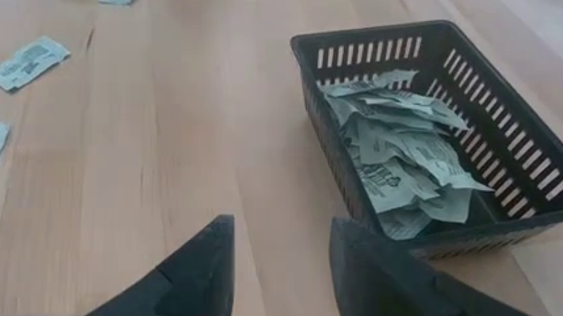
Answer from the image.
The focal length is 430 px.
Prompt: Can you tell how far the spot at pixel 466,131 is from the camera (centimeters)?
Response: 28.0 centimeters

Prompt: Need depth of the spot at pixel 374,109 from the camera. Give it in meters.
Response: 0.266 meters

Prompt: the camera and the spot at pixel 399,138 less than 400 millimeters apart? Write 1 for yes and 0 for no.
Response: 1

